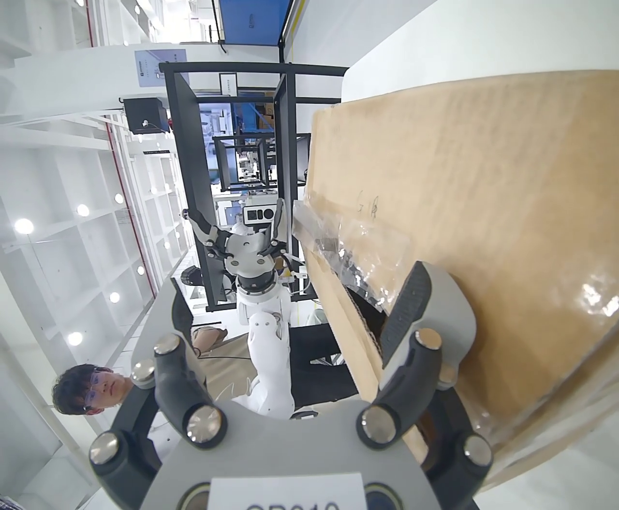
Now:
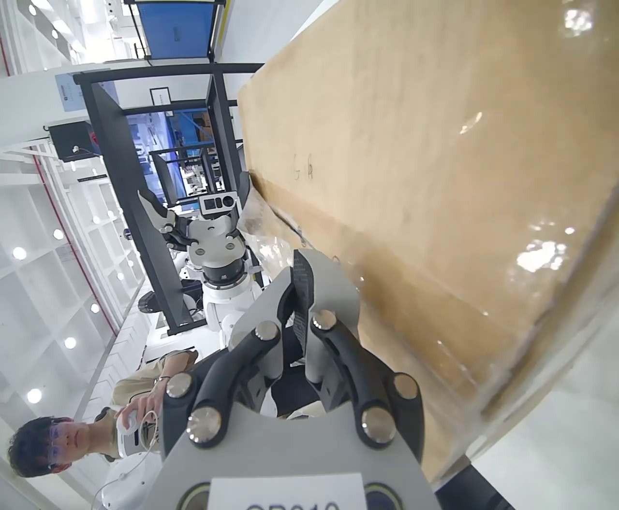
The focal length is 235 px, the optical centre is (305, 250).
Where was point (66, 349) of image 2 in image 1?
[110, 302]
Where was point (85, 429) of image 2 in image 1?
[121, 381]
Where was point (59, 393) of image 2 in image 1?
[97, 341]
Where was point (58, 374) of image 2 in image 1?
[100, 322]
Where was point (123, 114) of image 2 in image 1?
[197, 101]
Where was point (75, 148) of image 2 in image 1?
[145, 123]
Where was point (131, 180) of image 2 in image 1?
[195, 166]
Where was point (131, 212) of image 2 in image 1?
[193, 195]
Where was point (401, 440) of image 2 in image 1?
on the gripper
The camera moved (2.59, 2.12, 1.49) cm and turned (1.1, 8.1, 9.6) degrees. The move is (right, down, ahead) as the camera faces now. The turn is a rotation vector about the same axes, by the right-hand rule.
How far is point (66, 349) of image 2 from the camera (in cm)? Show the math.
Same point in image 1: (110, 302)
Lens distortion: too large to triangulate
Depth ≈ 339.2 cm
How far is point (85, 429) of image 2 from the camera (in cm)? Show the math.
Same point in image 1: (121, 381)
Lens distortion: too large to triangulate
Depth ≈ 68.8 cm
